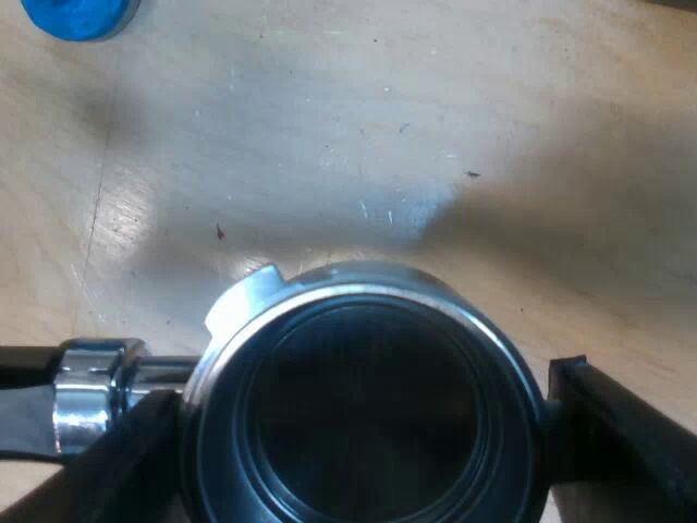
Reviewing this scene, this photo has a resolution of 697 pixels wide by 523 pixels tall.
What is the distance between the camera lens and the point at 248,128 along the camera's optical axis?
0.839 ft

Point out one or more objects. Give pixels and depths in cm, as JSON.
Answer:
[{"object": "holder", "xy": [349, 279], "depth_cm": 10.6}]

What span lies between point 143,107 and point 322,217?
0.280 feet

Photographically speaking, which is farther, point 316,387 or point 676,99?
point 676,99

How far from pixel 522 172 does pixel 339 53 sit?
0.258ft

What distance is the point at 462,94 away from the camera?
0.766 feet

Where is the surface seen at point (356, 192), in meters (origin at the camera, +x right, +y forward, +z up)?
(-0.001, 0.249, 0.031)

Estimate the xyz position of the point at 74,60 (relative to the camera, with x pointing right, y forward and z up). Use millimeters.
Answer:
(-114, 270, 86)

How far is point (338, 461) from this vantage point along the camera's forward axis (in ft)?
0.40

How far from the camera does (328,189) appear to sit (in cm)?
25.1

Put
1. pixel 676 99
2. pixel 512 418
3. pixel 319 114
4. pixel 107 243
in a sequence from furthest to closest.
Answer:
1. pixel 107 243
2. pixel 319 114
3. pixel 676 99
4. pixel 512 418

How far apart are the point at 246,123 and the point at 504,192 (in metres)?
0.10

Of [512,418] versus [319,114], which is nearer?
[512,418]

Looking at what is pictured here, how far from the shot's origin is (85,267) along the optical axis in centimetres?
28.4

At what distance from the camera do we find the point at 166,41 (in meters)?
0.26

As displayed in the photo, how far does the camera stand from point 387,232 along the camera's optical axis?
0.25m

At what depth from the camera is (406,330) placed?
0.396 feet

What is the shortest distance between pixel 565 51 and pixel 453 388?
0.487 ft
